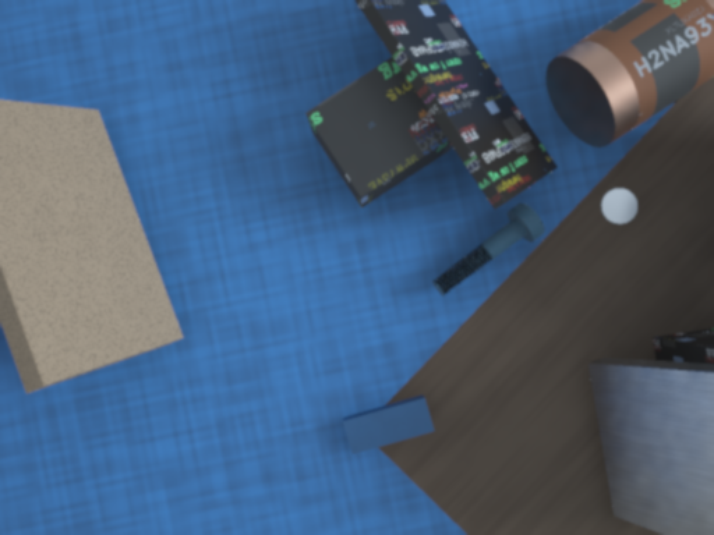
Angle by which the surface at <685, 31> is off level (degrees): 2°
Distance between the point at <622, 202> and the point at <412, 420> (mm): 181 millimeters
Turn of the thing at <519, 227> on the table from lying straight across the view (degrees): 37°
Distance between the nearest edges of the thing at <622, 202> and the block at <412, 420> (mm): 153 millimeters
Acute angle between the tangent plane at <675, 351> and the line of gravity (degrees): 0°
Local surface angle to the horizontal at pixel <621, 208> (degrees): 0°
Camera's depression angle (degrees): 88°
